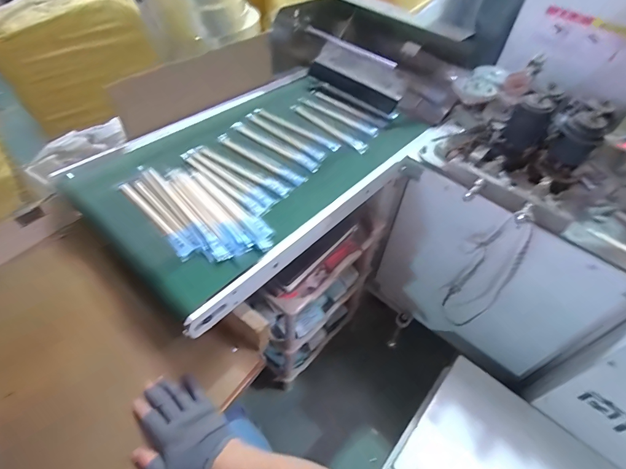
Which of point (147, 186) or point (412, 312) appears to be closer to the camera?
point (147, 186)

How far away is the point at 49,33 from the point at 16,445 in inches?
38.55

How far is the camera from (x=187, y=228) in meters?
0.561

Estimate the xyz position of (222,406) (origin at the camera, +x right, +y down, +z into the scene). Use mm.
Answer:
(-133, 255, 525)

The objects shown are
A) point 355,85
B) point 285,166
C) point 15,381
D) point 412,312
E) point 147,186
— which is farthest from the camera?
point 412,312

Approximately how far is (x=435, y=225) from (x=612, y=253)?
1.092 feet

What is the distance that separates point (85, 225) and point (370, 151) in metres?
0.603

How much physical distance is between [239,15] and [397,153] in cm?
113.2

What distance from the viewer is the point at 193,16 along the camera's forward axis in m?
1.401

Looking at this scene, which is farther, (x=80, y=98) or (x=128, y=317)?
(x=80, y=98)

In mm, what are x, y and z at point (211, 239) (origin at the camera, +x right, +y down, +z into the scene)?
(-158, 8, 553)

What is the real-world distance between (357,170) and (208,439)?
1.711 feet

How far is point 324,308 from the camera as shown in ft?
2.944

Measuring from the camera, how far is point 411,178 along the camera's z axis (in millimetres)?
787

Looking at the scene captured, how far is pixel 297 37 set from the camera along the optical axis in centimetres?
96.0

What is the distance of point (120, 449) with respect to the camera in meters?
0.518

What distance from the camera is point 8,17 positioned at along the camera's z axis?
0.931m

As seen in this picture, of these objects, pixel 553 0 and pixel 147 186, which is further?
pixel 553 0

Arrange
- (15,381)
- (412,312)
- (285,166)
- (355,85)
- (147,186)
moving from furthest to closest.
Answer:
(412,312), (355,85), (285,166), (147,186), (15,381)

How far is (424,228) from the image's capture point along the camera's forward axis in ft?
2.857

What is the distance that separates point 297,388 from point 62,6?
1.279 m

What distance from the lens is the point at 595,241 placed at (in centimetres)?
61.0

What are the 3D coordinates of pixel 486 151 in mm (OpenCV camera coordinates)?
(362, -173, 731)
